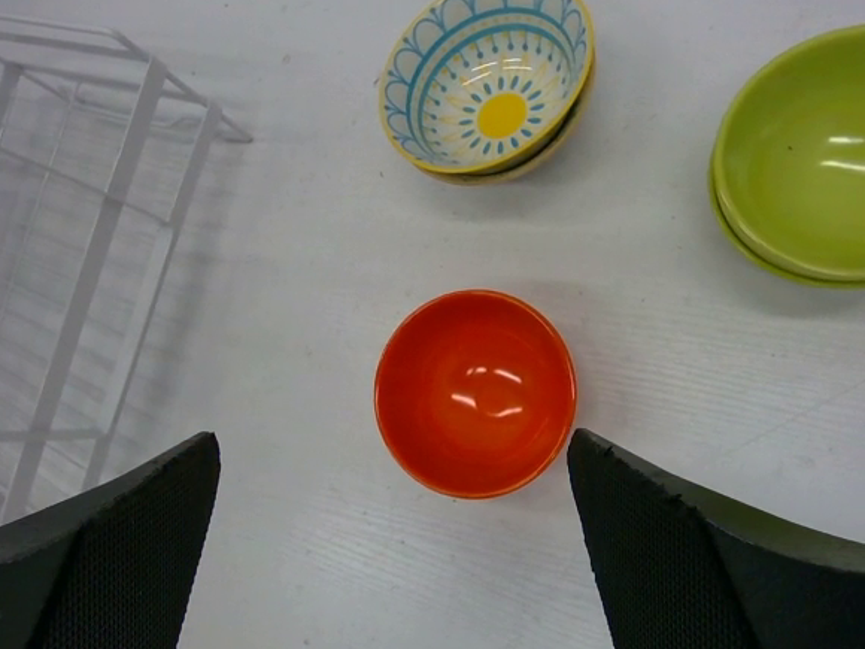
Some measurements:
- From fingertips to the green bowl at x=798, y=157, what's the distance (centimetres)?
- 27.6 centimeters.
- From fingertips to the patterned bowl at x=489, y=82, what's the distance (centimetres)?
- 29.8 centimeters.
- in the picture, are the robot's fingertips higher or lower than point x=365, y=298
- Lower.
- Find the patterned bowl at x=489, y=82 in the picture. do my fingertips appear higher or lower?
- Lower.
